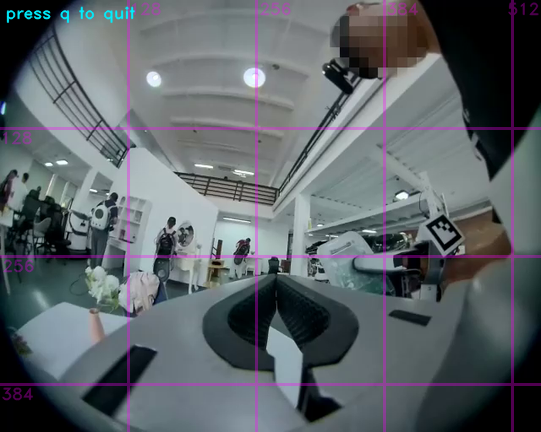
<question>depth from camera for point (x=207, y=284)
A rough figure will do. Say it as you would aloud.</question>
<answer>Eight feet</answer>
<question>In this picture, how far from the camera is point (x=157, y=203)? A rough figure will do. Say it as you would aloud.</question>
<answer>Nine feet</answer>
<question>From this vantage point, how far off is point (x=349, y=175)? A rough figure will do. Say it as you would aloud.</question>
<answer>Seven feet</answer>
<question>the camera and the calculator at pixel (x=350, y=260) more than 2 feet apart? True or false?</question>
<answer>False</answer>
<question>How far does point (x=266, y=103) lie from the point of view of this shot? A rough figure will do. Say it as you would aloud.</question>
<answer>Thirteen feet</answer>
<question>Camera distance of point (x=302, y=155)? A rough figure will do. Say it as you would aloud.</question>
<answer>Eleven feet</answer>
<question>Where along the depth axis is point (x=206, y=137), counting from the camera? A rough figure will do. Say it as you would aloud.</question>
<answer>Seventeen feet</answer>
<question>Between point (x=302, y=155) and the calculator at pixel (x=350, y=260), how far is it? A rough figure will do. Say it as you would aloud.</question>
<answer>Twelve feet</answer>
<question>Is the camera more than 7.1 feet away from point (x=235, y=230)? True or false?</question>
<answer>True</answer>
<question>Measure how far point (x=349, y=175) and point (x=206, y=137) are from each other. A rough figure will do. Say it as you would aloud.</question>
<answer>Twenty feet</answer>
